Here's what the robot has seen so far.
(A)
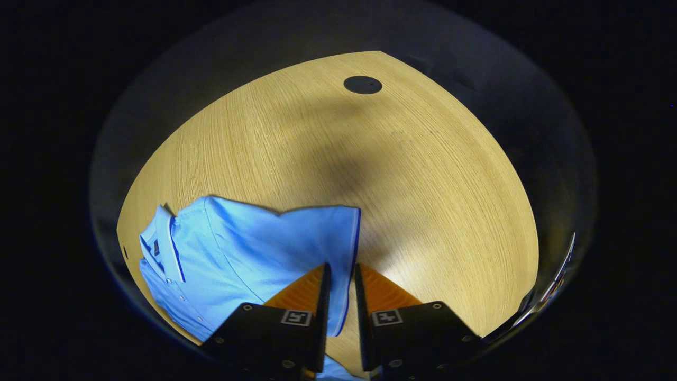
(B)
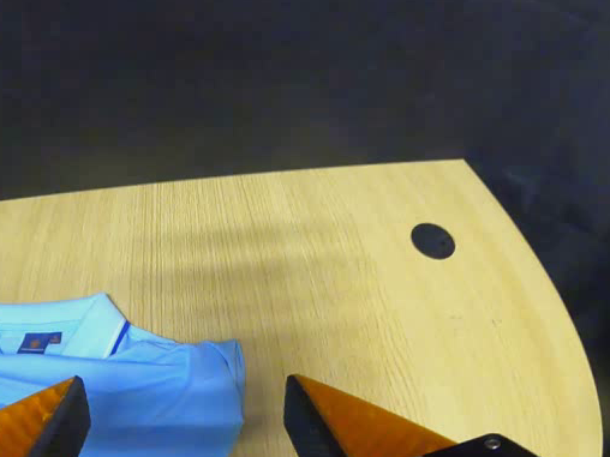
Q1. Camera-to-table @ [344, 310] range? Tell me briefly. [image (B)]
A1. Roughly 34.1 cm.

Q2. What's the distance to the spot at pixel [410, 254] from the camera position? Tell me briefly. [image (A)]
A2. 12.5 cm, roughly.

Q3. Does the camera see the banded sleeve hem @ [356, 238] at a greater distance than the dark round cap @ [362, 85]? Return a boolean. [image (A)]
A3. false

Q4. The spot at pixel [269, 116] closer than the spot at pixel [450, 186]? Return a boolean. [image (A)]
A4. false

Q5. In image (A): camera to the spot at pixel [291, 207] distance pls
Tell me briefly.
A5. It's roughly 13.8 cm from the lens.

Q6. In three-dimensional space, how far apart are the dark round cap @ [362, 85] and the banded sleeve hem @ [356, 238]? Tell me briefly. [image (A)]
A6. About 20.5 cm.

